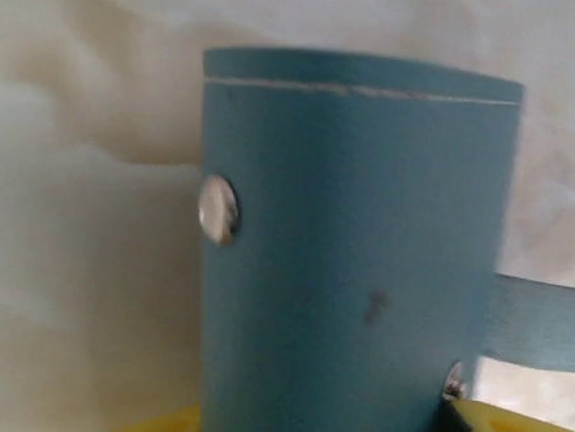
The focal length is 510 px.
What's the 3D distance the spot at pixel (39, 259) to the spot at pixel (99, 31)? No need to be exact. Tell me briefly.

It's about 35 mm.

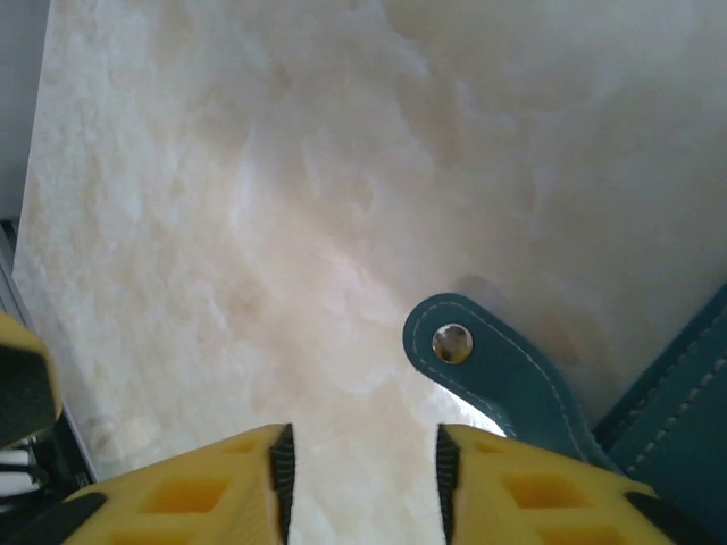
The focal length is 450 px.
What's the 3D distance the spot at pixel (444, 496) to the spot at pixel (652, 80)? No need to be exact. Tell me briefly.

It's about 92 mm.

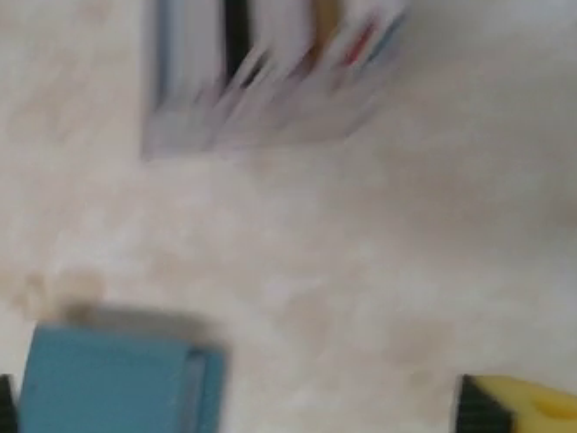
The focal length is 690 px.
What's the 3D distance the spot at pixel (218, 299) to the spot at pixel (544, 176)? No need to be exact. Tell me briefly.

It's about 144 mm.

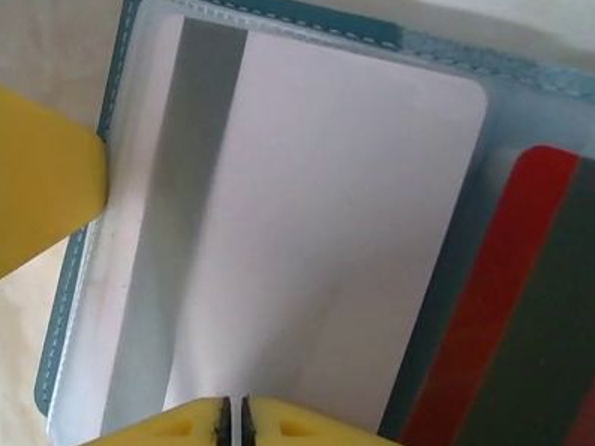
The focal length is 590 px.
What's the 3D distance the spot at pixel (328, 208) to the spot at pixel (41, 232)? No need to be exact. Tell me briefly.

It's about 46 mm.

